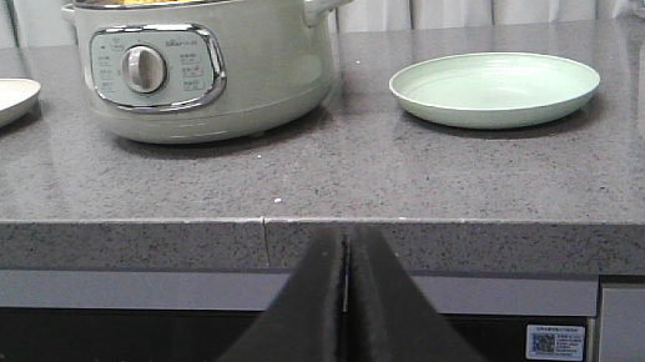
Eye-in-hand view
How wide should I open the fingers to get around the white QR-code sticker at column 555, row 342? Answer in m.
~0.039 meters.
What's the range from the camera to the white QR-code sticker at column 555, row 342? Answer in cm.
~44.5 centimeters.
